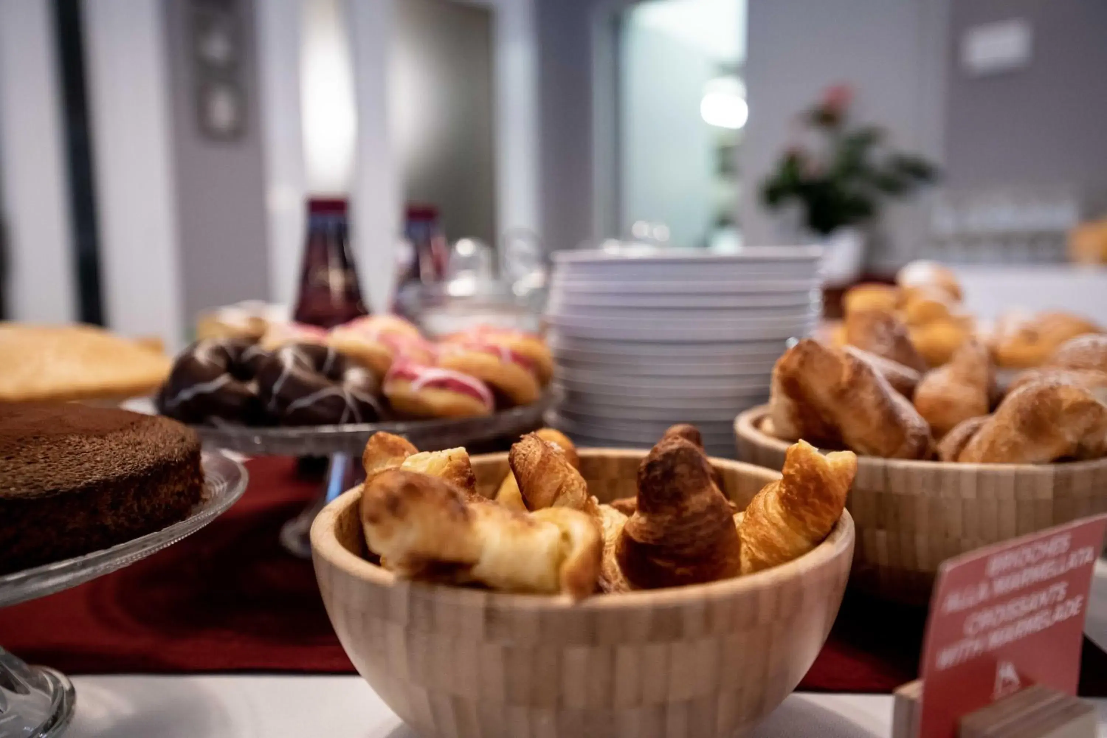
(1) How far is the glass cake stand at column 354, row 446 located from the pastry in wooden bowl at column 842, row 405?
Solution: approx. 0.322 m
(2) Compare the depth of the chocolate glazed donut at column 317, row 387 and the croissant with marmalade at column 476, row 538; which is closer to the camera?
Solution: the croissant with marmalade
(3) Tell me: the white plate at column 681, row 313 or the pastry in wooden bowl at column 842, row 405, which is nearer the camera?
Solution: the pastry in wooden bowl
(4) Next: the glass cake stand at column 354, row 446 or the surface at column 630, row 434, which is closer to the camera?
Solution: the glass cake stand at column 354, row 446
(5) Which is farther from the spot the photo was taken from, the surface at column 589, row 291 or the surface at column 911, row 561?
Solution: the surface at column 589, row 291
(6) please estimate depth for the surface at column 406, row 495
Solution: approx. 0.456 m
